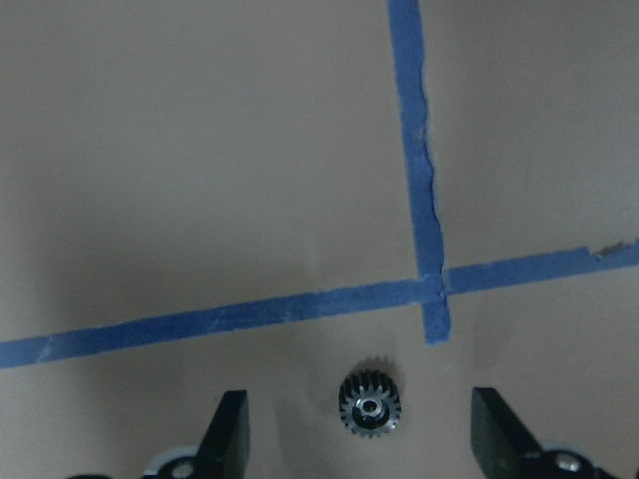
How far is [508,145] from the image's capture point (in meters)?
0.151

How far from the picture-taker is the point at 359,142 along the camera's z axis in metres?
0.150

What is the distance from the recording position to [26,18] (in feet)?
0.458

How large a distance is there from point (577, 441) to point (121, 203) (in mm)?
190

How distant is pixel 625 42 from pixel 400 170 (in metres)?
0.080

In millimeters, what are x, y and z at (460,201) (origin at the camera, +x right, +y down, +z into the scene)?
(46, -14, 155)

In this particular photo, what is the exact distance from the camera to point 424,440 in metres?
0.177

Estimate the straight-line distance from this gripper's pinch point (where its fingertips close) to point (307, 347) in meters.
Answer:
0.027

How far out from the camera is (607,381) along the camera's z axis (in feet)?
0.567

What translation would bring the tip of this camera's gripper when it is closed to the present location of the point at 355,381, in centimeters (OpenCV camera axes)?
(0.0, -0.7, 0.7)

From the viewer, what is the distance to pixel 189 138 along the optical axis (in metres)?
0.149

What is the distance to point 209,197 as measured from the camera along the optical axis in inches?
6.04

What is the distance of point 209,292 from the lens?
161 millimetres

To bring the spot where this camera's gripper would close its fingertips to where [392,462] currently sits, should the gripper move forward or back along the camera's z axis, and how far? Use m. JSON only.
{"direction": "forward", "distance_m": 0.019}

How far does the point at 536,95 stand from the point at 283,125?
0.081 metres

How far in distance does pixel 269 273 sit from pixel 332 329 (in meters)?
0.031

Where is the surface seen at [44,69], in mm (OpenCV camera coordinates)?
(-86, -53, 143)

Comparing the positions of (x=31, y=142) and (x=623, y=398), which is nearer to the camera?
(x=31, y=142)

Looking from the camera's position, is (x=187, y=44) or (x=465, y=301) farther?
(x=465, y=301)

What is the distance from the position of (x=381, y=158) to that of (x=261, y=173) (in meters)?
0.040

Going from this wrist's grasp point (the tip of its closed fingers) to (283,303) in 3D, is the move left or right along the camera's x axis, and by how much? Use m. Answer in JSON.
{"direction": "left", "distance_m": 0.026}

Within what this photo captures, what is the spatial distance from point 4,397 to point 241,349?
9.0 cm

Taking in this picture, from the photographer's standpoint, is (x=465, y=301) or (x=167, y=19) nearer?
(x=167, y=19)

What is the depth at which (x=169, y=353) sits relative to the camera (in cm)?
16.7

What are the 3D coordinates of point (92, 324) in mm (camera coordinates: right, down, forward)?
(-81, 30, 164)
